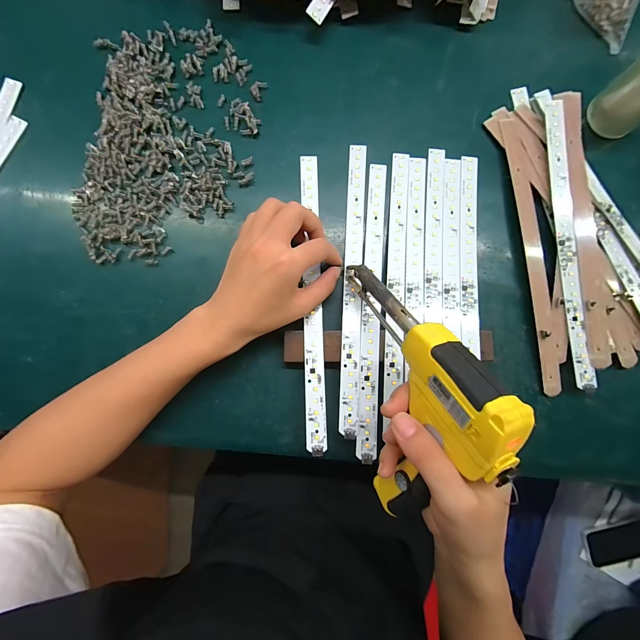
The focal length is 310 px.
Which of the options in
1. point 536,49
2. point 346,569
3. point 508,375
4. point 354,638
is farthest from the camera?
point 536,49

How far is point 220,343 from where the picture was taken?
248 mm

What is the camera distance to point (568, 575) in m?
0.632

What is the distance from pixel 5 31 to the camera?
31.6 cm

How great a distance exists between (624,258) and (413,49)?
0.309 m

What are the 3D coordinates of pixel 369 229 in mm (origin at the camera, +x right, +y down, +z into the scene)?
(49, -90, 307)

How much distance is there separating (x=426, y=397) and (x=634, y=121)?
0.364m

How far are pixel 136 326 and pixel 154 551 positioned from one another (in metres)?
0.628

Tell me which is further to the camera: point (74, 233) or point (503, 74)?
point (503, 74)

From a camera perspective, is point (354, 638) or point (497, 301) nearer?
point (354, 638)

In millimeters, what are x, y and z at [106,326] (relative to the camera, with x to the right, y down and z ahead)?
(-205, 6, 295)

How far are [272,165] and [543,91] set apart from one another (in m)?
0.302

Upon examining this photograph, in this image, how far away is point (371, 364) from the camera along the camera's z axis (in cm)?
27.8

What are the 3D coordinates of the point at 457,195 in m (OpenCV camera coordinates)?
(0.141, -0.128, 0.316)

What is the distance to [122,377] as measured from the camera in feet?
0.821

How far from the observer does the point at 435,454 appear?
0.582 ft

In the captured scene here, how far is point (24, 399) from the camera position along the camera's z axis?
11.65 inches

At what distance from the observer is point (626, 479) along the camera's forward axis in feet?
0.963

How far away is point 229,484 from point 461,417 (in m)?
0.367

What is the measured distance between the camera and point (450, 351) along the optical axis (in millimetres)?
182

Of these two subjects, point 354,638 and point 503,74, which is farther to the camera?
point 503,74

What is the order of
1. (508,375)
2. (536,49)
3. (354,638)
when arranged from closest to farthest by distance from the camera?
(354,638) → (508,375) → (536,49)

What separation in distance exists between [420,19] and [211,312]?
385 mm
